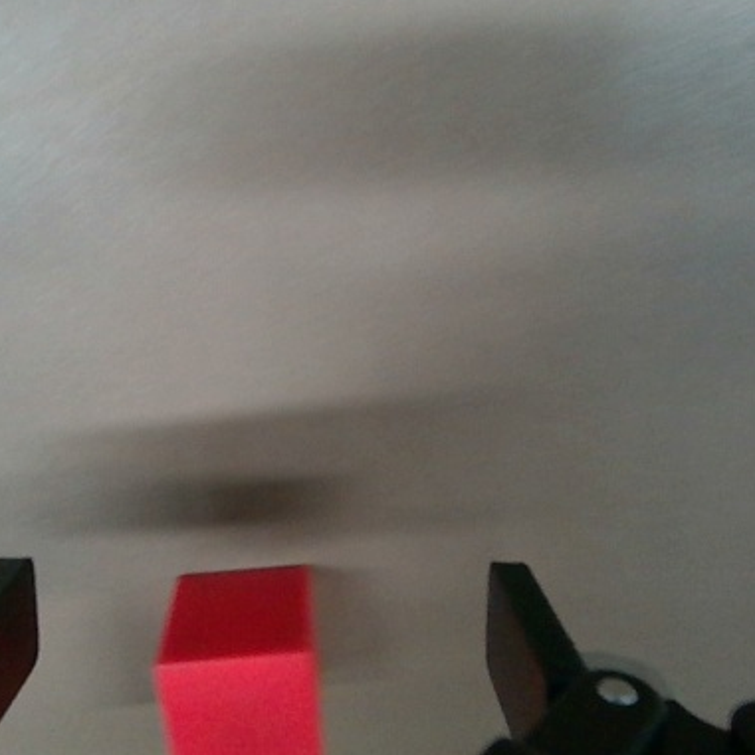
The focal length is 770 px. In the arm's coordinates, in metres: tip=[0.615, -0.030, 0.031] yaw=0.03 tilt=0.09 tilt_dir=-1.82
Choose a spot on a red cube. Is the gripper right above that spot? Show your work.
Red cube: pixel (242, 674)
Where the gripper would land: (272, 537)
Gap right in the image: about -0.004 m
Gap up in the image: about -0.014 m
Image right, in the arm's axes = (cos(yaw), sin(yaw)) = (cos(0.03), sin(0.03)) = (1.000, 0.030)
Image up, in the arm's axes = (-sin(yaw), cos(yaw)) = (-0.030, 1.000)
Move = gap right * image right + gap up * image up = -0.004 * (1.000, 0.030) + (-0.014) * (-0.030, 1.000) = (-0.004, -0.014) m
Goal = tip + move = (0.615, -0.030) + (-0.004, -0.014) = (0.611, -0.044) m
Distance to move = sqrt((-0.004)^2 + (-0.014)^2) = 0.015 m
Lined up (within 0.02 m)? 0.015 < 0.02, so yes
